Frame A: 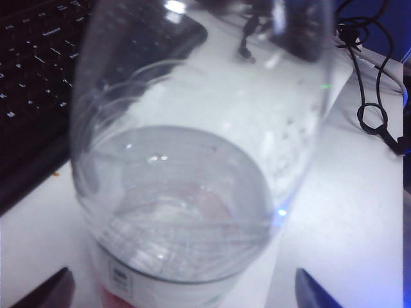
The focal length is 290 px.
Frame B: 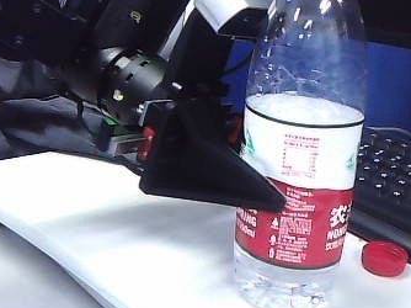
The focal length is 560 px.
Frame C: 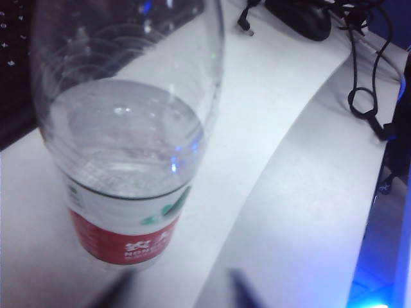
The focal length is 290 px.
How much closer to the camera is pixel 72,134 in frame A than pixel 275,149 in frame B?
63 millimetres
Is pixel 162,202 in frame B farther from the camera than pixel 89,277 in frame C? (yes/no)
Yes
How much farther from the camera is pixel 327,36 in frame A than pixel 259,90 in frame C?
154 millimetres
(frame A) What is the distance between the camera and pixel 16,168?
About 213 millimetres
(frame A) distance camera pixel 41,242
About 199 millimetres
